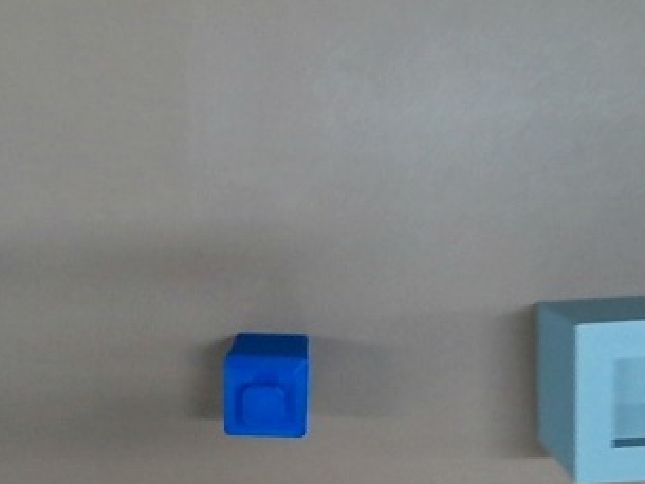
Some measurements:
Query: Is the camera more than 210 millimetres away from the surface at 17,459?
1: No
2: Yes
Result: 2
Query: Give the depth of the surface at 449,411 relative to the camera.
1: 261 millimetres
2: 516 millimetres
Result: 2
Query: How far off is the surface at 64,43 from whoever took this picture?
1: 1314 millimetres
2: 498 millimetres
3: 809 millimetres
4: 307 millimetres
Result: 2
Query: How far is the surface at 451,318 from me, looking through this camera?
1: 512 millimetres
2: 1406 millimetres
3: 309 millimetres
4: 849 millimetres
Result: 1
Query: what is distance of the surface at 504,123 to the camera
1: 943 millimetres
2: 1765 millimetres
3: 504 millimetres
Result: 3
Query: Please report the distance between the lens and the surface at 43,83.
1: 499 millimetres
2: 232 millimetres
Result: 1
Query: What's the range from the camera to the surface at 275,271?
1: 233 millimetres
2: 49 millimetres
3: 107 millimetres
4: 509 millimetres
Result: 4
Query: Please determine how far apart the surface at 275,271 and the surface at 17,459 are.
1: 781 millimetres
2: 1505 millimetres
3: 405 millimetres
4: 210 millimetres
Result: 4
